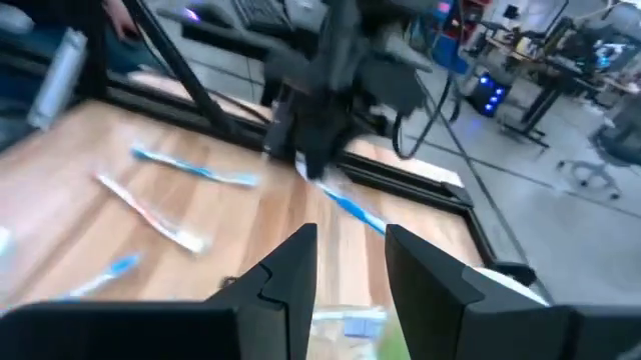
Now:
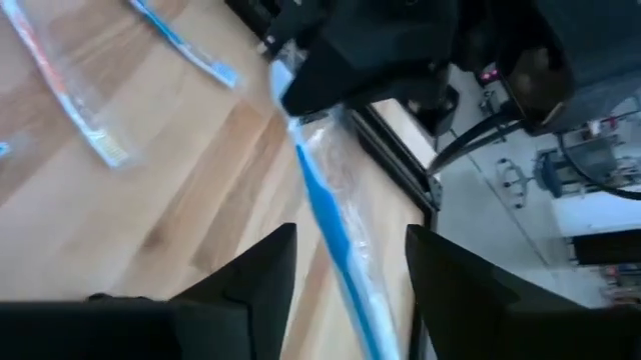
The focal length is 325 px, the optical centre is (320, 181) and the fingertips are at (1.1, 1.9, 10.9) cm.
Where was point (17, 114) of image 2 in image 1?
[137, 242]
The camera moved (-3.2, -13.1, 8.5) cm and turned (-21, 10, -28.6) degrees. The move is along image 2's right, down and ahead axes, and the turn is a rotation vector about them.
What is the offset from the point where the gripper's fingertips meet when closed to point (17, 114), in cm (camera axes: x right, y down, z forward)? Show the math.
In image 1: (137, 242)
Lens distortion: small
Corrected for the turn = (137, 242) rotated by (21, -10, 28.6) degrees = (65, -4)
Shift in y = -4 - 114 = -118 px
Pixels from centre = -4 - 181 = -185 px
Depth = (focal length · move down - pixels from centre · move ahead) / shift = (325 · (-13.1) - (-185) · 8.5) / (-118) = (-4257.5 - (-1572.5)) / (-118) = -2685 / (-118) = 22.8 cm
Right of the camera ≈ -21.5 cm
Down from the camera ≈ -4.7 cm
Offset = (right, down, depth) - fingertips = (-21.5, -4.7, 22.8) - (1.1, 1.9, 10.9) = (-22.6, -6.6, 11.9) cm
Would closing now pinch that exact spot? no
